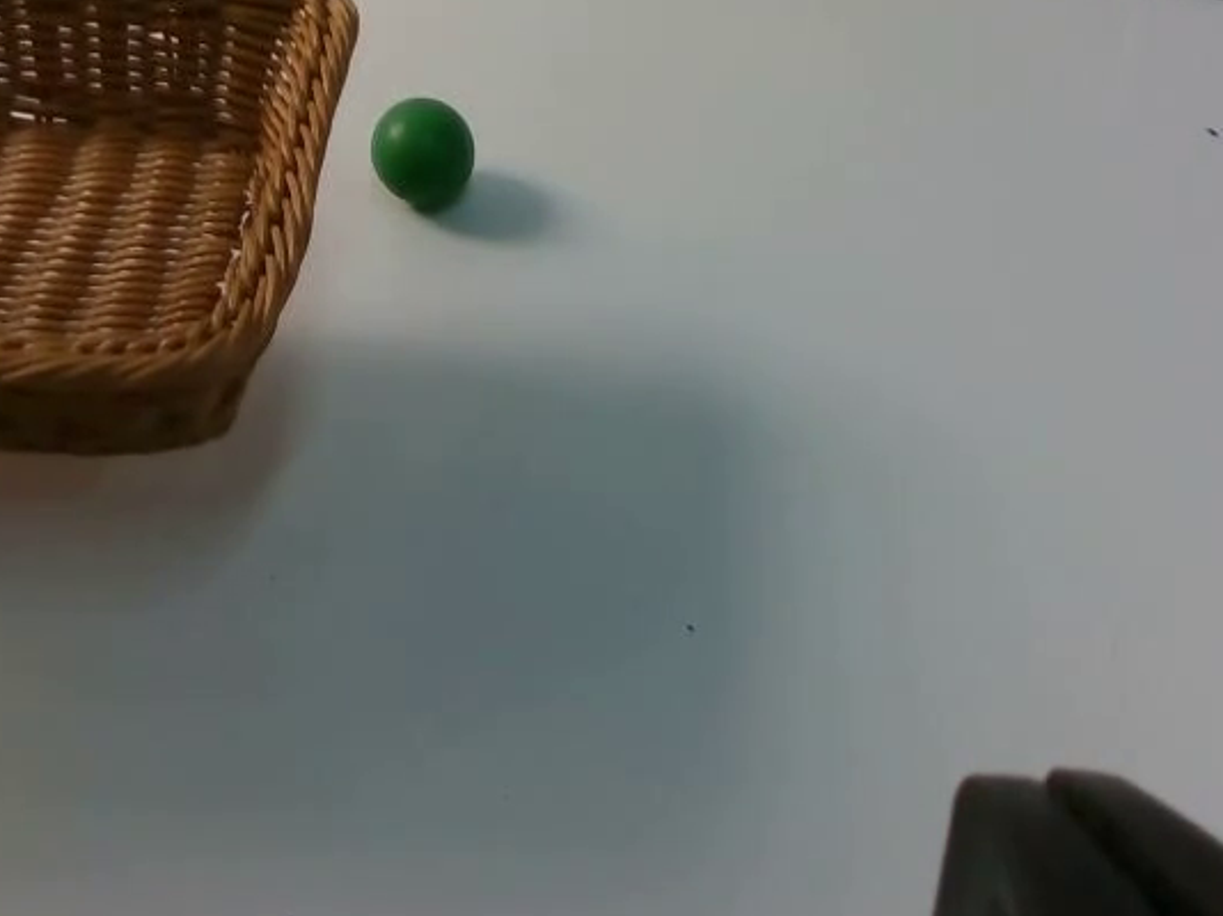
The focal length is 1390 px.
the small green ball width - 4.3 cm
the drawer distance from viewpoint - can't see any drawer
